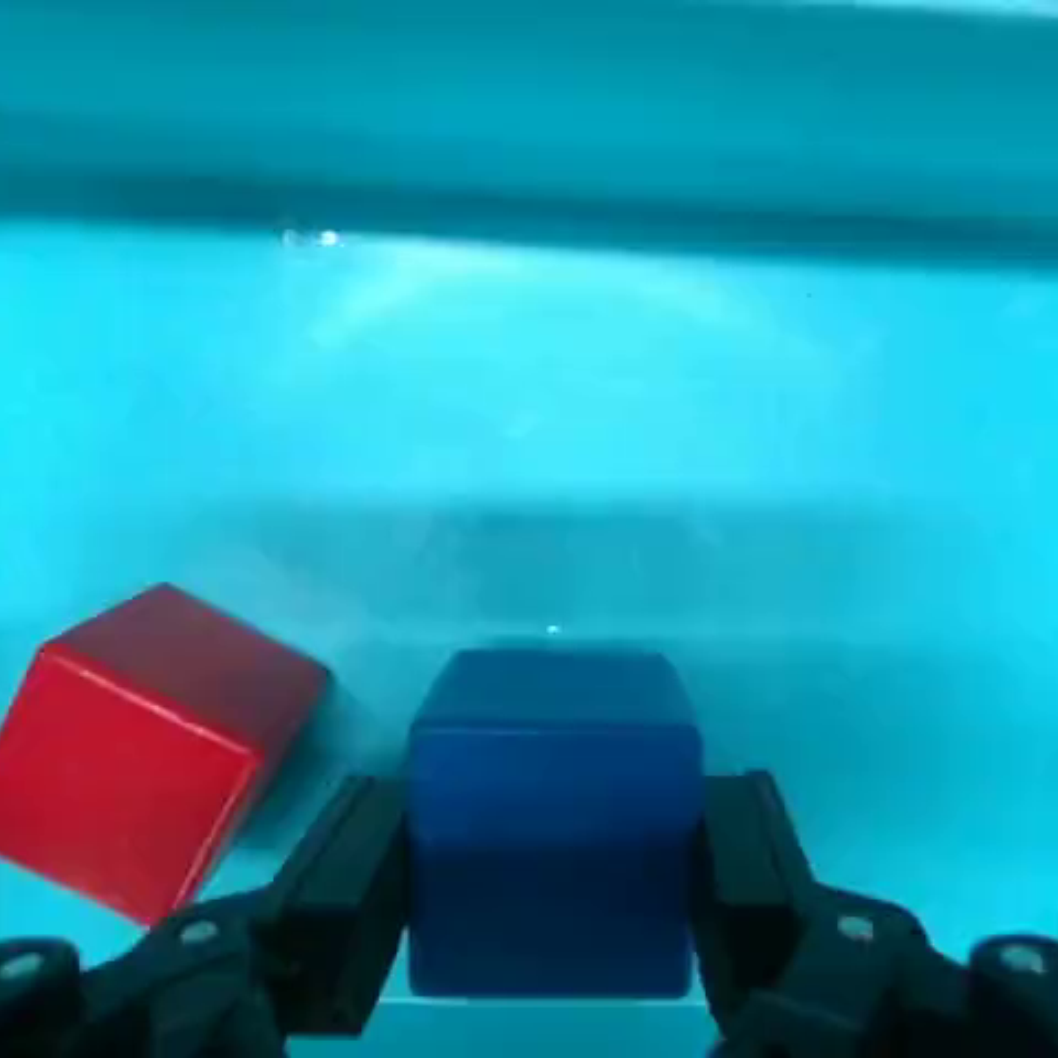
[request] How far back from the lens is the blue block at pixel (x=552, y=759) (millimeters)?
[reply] About 127 millimeters
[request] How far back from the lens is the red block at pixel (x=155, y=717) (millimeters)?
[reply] About 166 millimeters
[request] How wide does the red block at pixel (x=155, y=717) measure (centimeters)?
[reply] About 4.9 centimeters
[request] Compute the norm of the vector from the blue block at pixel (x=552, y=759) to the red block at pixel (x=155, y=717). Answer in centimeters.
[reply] About 9.0 centimeters
